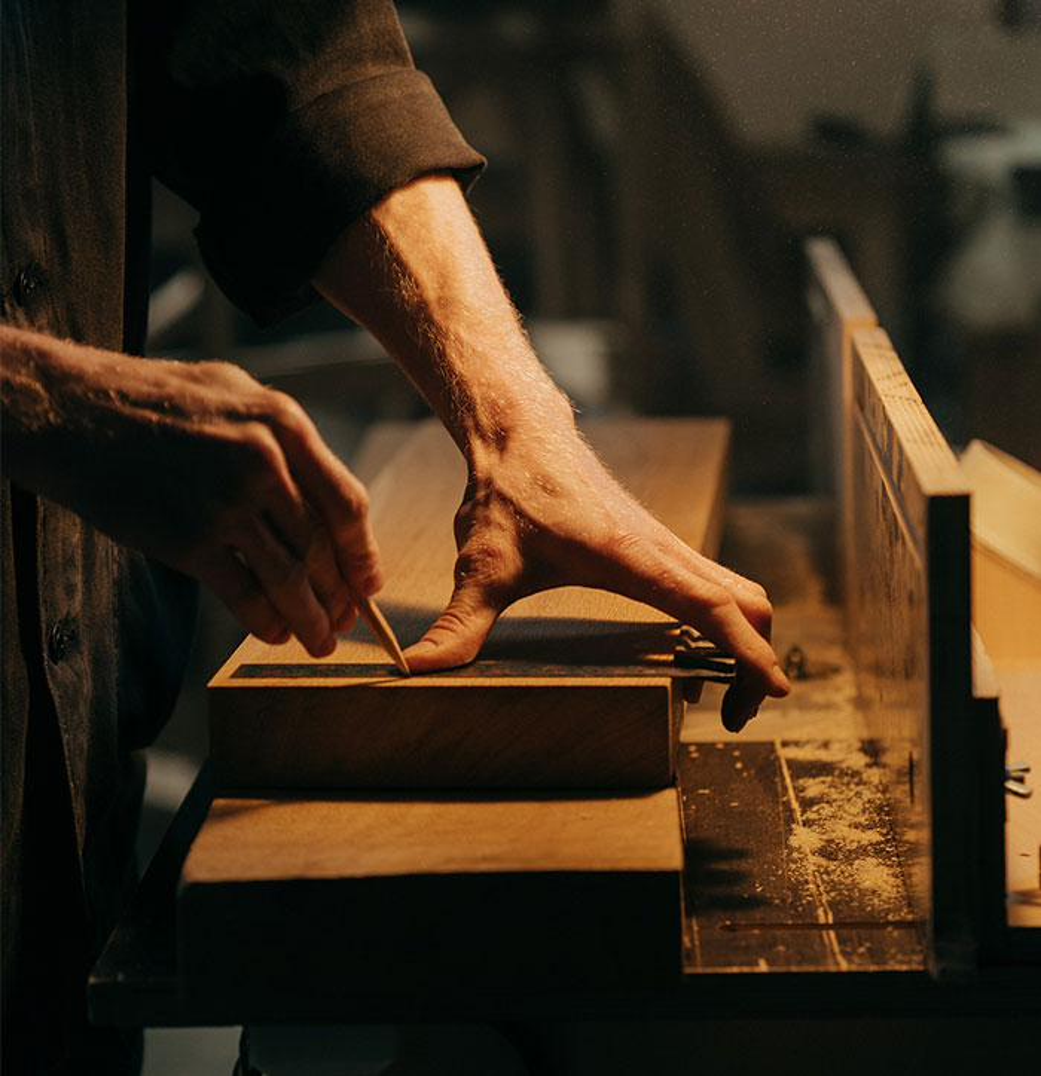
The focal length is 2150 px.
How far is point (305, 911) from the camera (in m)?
0.916
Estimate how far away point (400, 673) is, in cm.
100.2
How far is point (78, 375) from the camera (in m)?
0.929
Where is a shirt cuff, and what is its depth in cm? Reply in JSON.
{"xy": [324, 186], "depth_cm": 114.2}
